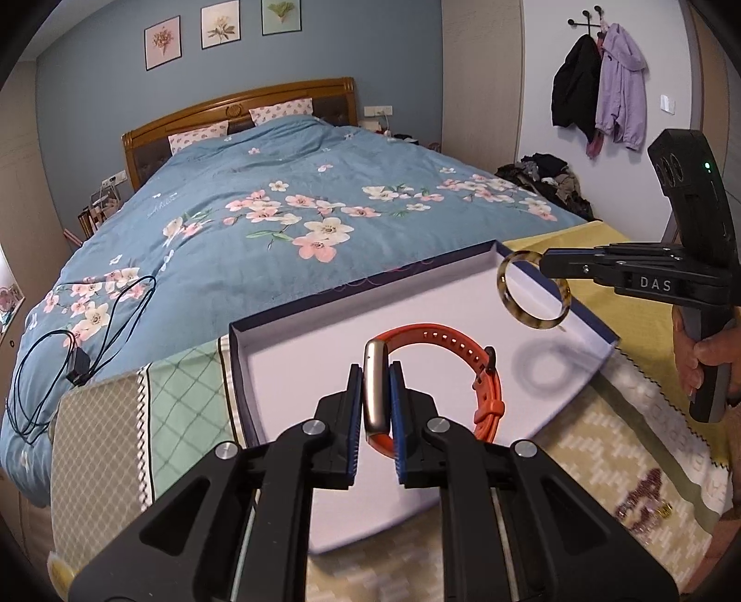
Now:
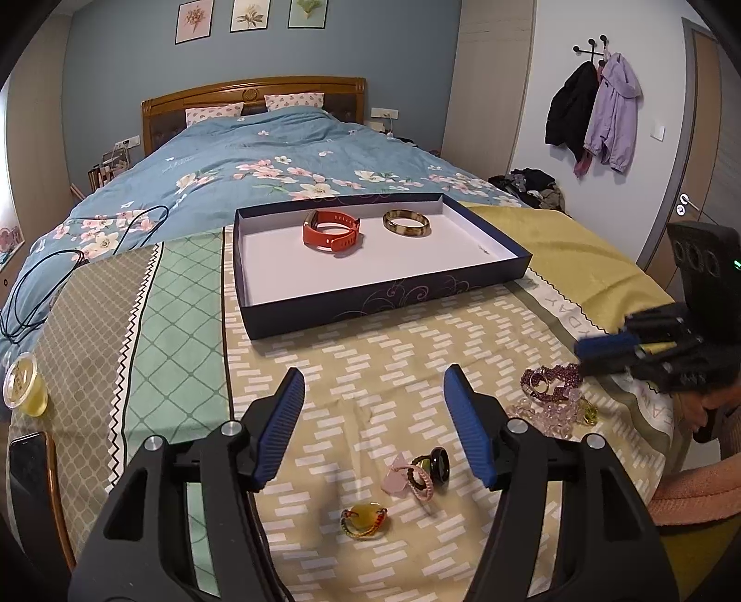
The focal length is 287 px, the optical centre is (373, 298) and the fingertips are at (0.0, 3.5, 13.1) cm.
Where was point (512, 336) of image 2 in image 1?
[605, 466]
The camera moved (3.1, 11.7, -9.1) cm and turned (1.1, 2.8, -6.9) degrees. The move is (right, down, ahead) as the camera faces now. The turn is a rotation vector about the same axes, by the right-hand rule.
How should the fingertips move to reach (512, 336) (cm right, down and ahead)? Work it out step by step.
Match in image 1: (605, 466)
Lens distortion: too large to triangulate
Estimated depth ≈ 22.9 cm
Right of the camera ≈ 12.2 cm
Down from the camera ≈ 3.4 cm
Offset = (right, down, depth) − fingertips = (12.2, 3.4, 22.9) − (0.0, 3.5, 13.1) = (12.2, -0.1, 9.8) cm
Between the fingers? no
